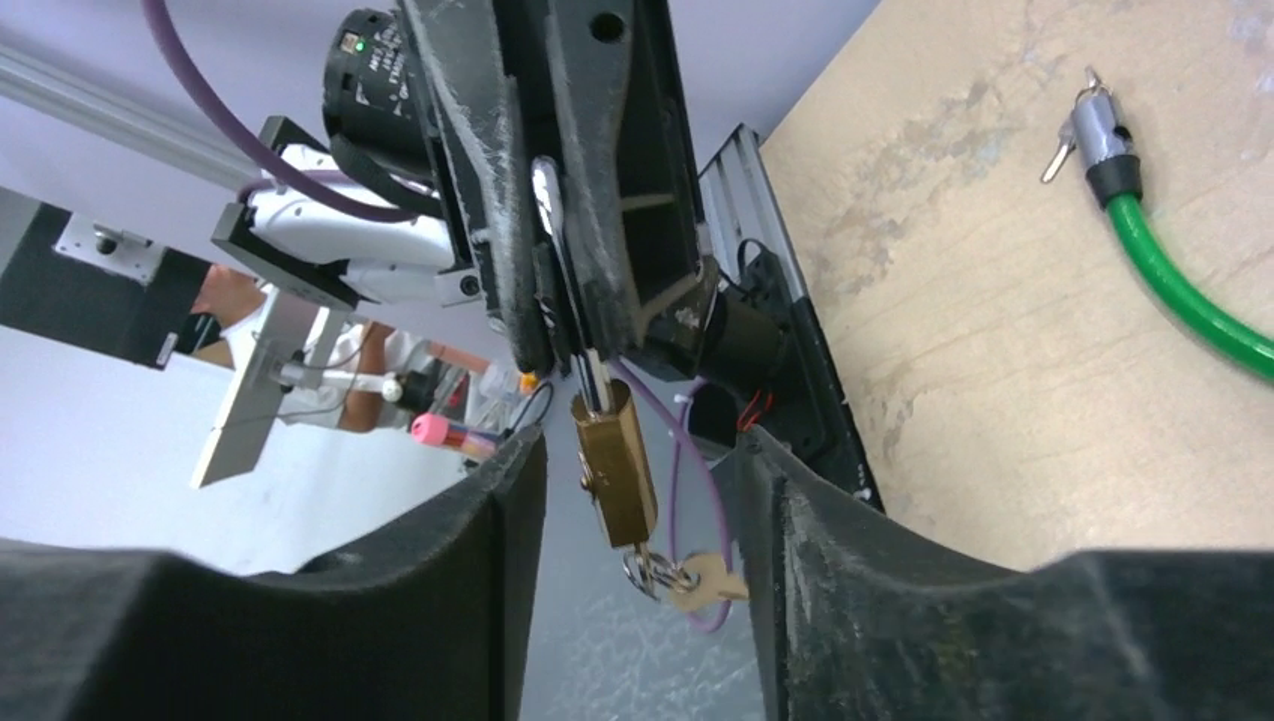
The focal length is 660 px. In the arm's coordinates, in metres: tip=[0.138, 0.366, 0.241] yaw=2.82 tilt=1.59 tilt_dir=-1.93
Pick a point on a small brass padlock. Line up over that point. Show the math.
Small brass padlock: at (616, 478)
Where the gripper would land: (1149, 625)
Gap right in the picture ≈ 0.014 m (measured in the arm's xy plane; from this camera angle, the point appears left of the landing spot)
Gap up in the picture ≈ -0.023 m (measured in the arm's xy plane; from this camera angle, the point appears above the landing spot)
Picture right, in the arm's axes = (cos(yaw), sin(yaw)) = (cos(2.82), sin(2.82)) = (-0.949, 0.316)
Picture up, in the arm's axes = (-sin(yaw), cos(yaw)) = (-0.316, -0.949)
Move = gap right × picture right + gap up × picture up = 0.014 × (-0.949, 0.316) + (-0.023) × (-0.316, -0.949) = (-0.006, 0.026) m
Target = tip + move = (0.138, 0.366) + (-0.006, 0.026) = (0.132, 0.392) m
Distance to move = √((-0.006)² + 0.026²) = 0.027 m
Lined up already (within 0.02 m)? 0.027 ≥ 0.02, so no
